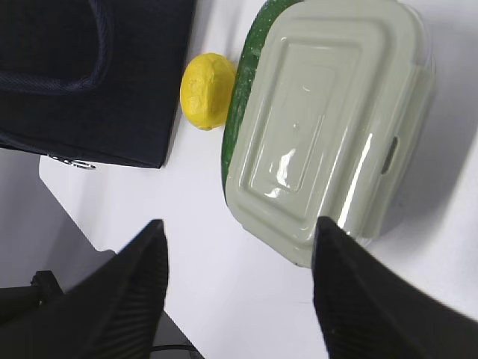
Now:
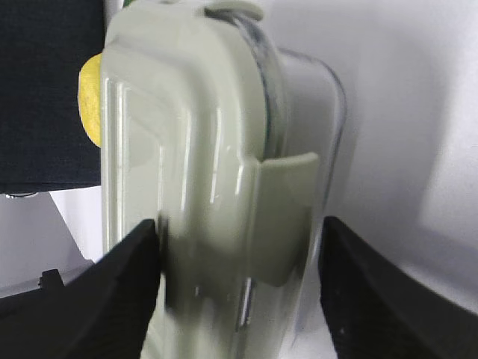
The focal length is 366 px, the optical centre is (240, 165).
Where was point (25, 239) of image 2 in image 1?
[3, 251]
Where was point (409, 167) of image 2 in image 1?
[451, 110]
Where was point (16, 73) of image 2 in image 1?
[120, 63]
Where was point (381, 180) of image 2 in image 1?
[432, 121]
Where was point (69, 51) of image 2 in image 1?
[161, 56]
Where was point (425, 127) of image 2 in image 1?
[462, 87]
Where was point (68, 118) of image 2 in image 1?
[146, 107]
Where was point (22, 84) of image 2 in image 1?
[123, 72]
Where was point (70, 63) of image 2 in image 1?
[159, 65]
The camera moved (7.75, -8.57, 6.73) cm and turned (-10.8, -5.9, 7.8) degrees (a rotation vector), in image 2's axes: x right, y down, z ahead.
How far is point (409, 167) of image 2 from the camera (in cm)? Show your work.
Same point in image 1: (451, 110)
Lens distortion: small
With the camera's turn undone = (451, 110) rotated by (10.8, 5.9, -7.8) degrees = (503, -5)
Parallax in y = -5 − 167 = -172 px
Pixels from centre = -5 − 165 = -170 px
Depth = (focal length × move down − pixels from centre × move ahead) / parallax = (366 × (-8.57) − (-170) × 6.73) / (-172) = (-3136.62 − (-1144.1)) / (-172) = -1992.52 / (-172) = 11.6 cm
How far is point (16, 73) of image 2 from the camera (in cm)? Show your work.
Same point in image 1: (120, 63)
Lens distortion: small
With the camera's turn undone = (120, 63) rotated by (10.8, 5.9, -7.8) degrees = (136, 4)
Parallax in x = 136 − 16 = 120 px
Pixels from centre = 136 − 240 = -104 px
Depth = (focal length × move right − pixels from centre × move ahead) / parallax = (366 × 7.75 − (-104) × 6.73) / 120 = (2836.5 − (-699.92)) / 120 = 3536.42 / 120 = 29.5 cm
